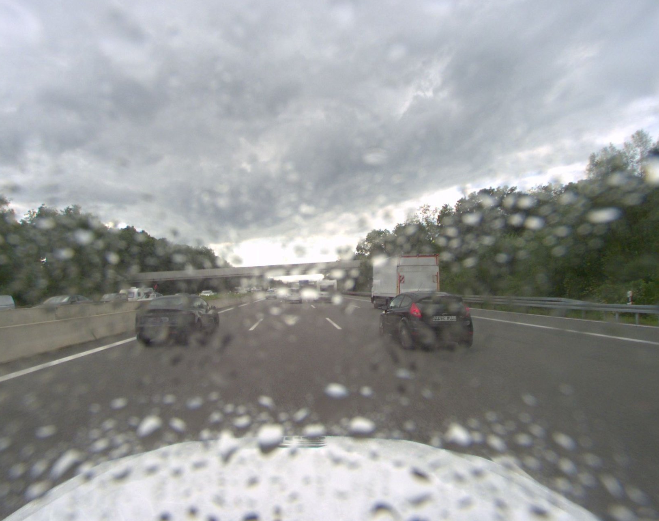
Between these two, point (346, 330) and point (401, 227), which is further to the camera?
point (401, 227)

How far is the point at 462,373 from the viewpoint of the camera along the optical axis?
23.0 ft

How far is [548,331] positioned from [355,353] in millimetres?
7836

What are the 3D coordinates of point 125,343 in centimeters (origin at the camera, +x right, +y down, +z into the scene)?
(-484, 192, 870)

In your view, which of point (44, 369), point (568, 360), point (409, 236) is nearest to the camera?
point (44, 369)

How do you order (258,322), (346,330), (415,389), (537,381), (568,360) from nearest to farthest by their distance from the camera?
(415,389), (537,381), (568,360), (346,330), (258,322)

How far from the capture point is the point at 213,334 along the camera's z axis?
13.4 meters

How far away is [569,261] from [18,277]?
226ft

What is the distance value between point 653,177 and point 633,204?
1.54 meters

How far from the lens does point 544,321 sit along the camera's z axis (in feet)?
58.2

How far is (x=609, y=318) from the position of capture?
1916 cm

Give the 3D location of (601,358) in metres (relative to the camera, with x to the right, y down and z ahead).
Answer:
(5.43, 2.00, 8.52)

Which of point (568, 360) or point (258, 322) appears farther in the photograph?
point (258, 322)

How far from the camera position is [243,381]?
20.9 ft

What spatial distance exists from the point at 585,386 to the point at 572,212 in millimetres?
20529

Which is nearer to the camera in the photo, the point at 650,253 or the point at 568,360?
the point at 568,360

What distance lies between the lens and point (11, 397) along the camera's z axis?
508cm

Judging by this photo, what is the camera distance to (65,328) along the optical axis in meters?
10.6

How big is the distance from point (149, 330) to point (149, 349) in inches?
18.1

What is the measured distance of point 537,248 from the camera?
89.4 feet

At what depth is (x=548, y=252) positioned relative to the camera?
2634 centimetres

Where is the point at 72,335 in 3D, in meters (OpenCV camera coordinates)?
(-7.65, 2.20, 10.75)

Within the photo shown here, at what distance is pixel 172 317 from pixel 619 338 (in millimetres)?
12047
